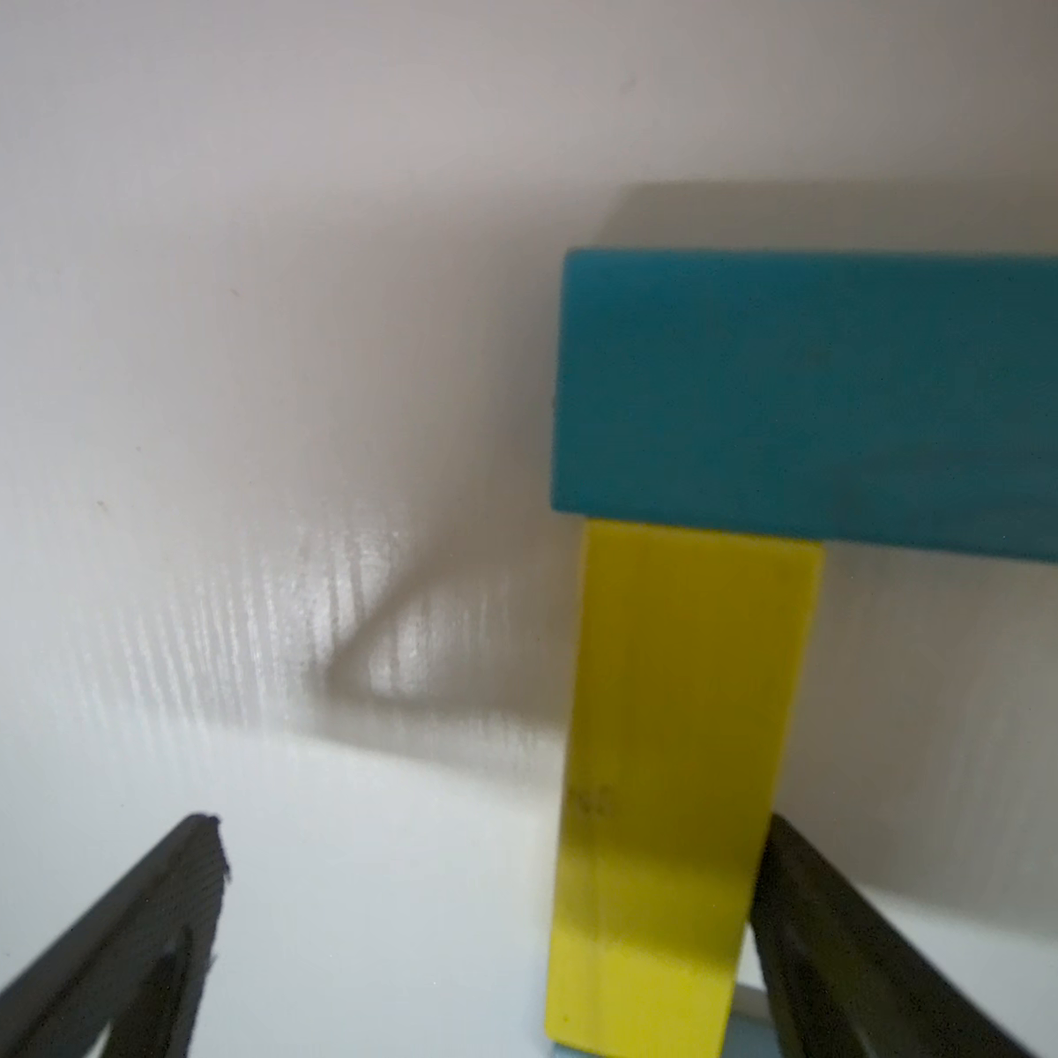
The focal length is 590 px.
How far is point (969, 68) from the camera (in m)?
0.07
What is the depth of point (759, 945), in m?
0.10
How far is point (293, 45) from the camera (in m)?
0.08
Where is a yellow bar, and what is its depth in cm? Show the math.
Location: (674, 779)
Edges: (565, 785), (771, 805)
Size in pixels = sqrt((771 - 565)^2 + (805 - 785)^2) = 207 px
Real size ≈ 2.9 cm
Distance from the camera = focal length * real size / size in pixels = 590 * 2.9 / 207 = 8.3 cm
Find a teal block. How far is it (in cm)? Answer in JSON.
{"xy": [846, 404], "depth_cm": 6.8}
